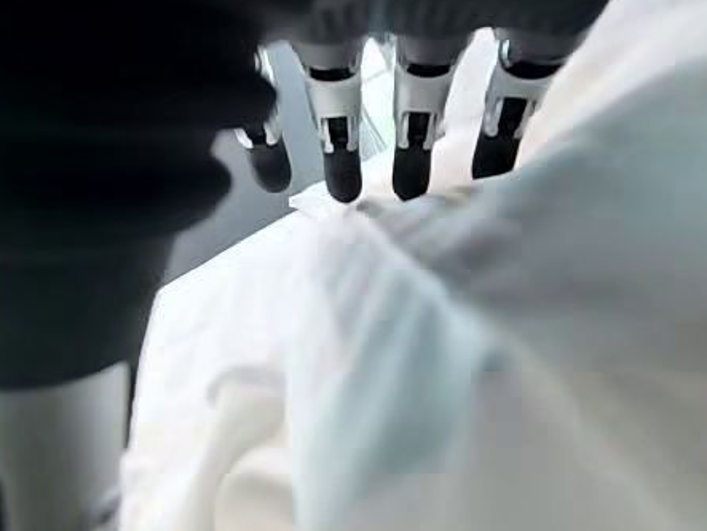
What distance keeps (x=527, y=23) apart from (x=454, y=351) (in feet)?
0.265

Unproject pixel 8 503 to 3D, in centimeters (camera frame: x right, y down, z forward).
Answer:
(-4.4, 3.0, 6.3)

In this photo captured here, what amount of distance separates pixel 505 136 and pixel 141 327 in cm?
11.8

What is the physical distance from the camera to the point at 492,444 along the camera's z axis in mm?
120

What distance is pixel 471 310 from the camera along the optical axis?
14.4 centimetres

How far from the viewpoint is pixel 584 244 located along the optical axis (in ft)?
0.480

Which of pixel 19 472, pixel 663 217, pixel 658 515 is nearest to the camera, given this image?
pixel 19 472

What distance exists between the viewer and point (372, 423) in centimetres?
13.4

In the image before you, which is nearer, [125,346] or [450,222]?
[125,346]

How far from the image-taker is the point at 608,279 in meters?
0.139

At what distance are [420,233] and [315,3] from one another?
0.355 feet

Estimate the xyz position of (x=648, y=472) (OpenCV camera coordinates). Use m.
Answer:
(0.062, 0.043, 0.106)

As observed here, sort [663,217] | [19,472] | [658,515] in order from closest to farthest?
[19,472]
[658,515]
[663,217]

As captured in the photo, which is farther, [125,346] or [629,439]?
[629,439]

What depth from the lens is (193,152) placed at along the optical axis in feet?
0.198

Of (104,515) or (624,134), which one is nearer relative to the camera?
(104,515)

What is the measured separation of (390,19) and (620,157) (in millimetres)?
114

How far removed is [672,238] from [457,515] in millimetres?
98

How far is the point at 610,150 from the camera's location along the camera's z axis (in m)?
0.166

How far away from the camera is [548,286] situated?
0.464 feet

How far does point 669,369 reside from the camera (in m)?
0.120

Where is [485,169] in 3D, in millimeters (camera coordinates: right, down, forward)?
(43, -31, 164)

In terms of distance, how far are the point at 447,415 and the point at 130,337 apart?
0.087 meters
